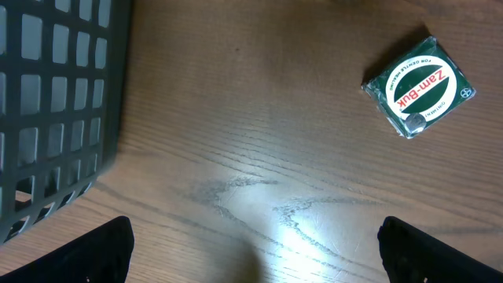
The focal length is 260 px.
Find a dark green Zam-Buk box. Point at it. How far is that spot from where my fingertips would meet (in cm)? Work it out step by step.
Where the fingertips would meet: pixel (250, 232), depth ~ 9.5 cm
Dark green Zam-Buk box: pixel (421, 87), depth ~ 21.7 cm
Forward = object depth - fingertip depth = 21.7 - 9.5 = 12.2 cm
Right of the fingertips ~ 14.5 cm
Down from the fingertips ~ -8.0 cm
Total distance = sqrt(forward**2 + right**2 + down**2) = sqrt(12.2**2 + 14.5**2 + (-8.0)**2) = 20.6 cm
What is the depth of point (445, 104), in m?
0.215
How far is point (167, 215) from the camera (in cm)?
30.7
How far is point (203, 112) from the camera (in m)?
0.278
